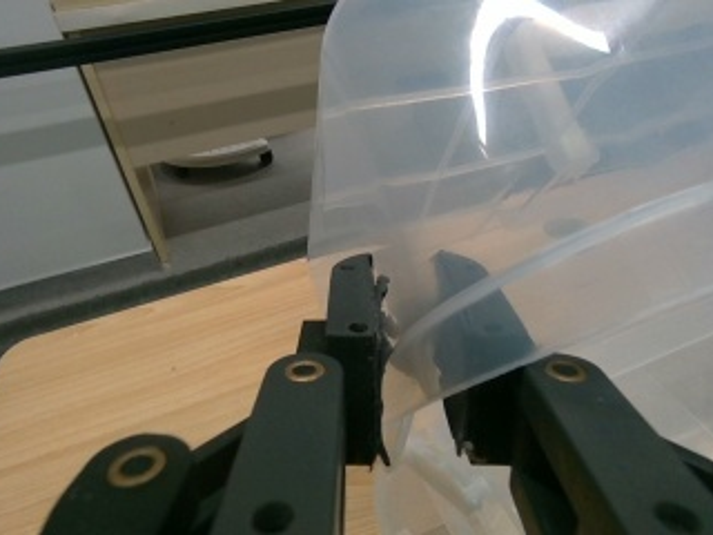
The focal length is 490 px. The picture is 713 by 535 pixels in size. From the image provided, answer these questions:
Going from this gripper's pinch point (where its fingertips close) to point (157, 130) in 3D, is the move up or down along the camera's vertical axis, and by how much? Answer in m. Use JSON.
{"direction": "up", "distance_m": 0.374}

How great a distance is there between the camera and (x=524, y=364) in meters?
0.077

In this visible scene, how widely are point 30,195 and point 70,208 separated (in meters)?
0.094

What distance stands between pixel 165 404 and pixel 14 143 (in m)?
1.106

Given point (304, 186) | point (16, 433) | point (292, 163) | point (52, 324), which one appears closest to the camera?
point (16, 433)

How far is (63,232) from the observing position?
4.289ft

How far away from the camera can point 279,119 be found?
1397 millimetres

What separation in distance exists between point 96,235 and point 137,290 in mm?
190

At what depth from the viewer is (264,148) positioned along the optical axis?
1931 millimetres

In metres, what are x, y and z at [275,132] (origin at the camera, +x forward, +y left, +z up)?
(1.413, 0.238, 0.395)

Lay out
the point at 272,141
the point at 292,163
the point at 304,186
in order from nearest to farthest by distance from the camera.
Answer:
the point at 304,186 → the point at 292,163 → the point at 272,141

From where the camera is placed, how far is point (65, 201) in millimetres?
1267

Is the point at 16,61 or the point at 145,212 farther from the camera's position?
the point at 145,212

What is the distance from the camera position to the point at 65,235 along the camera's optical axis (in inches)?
51.81

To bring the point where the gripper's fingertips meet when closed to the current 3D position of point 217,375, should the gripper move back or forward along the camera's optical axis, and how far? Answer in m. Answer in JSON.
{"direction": "forward", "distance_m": 0.273}

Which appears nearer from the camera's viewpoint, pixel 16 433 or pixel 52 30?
pixel 16 433

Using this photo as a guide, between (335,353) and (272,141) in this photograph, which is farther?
(272,141)

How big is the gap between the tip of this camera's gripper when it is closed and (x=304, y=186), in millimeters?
1734

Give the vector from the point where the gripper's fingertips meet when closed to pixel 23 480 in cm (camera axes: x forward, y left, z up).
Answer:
(21.3, 23.6, -13.8)

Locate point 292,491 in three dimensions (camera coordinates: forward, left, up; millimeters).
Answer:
(51, 7, -24)

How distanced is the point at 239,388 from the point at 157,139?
1115 millimetres

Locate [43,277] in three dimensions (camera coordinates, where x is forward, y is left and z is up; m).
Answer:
(1.354, 0.884, -0.028)

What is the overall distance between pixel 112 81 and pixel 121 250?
0.474m

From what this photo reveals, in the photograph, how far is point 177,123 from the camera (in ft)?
4.254

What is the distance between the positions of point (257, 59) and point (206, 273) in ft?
2.048

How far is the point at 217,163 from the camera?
1.871 metres

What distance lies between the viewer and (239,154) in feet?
6.208
